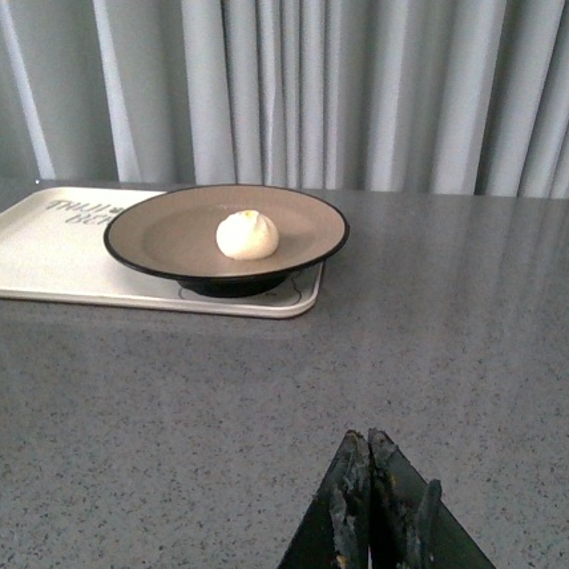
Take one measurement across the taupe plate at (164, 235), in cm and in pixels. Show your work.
True span ≈ 21.4 cm
Edge pixels: (104, 240), (346, 240)
Span in the image = 346 - 104 = 242 px
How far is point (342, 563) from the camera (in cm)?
6.6
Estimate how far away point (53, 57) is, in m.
0.68
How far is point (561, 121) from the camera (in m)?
0.68
